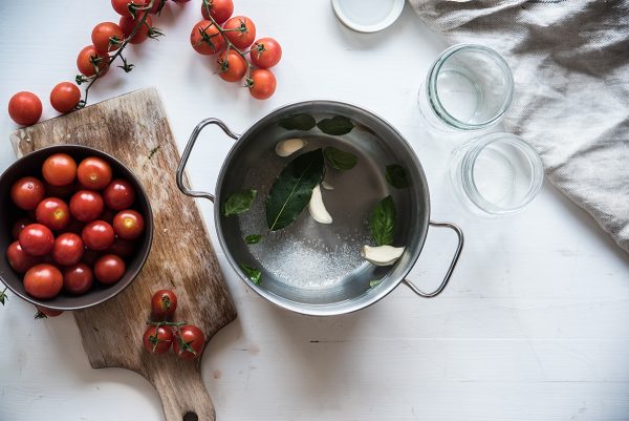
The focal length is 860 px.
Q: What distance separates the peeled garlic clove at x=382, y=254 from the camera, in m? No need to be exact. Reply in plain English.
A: I'd estimate 0.83 m.
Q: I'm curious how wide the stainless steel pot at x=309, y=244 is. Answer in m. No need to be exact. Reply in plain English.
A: About 0.21 m.
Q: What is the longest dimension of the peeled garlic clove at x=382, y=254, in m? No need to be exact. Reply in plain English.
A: About 0.04 m.
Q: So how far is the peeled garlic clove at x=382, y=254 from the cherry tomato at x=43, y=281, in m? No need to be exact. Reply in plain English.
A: ~0.31 m
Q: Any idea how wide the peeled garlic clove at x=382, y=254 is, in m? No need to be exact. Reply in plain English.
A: Best guess: 0.02 m.
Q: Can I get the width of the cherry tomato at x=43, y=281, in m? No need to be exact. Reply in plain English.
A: Somewhere near 0.03 m.
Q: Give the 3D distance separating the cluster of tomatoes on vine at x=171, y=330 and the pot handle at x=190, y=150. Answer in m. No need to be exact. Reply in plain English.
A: Roughly 0.18 m.
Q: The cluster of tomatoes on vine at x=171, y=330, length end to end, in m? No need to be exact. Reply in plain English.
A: 0.07 m or so.
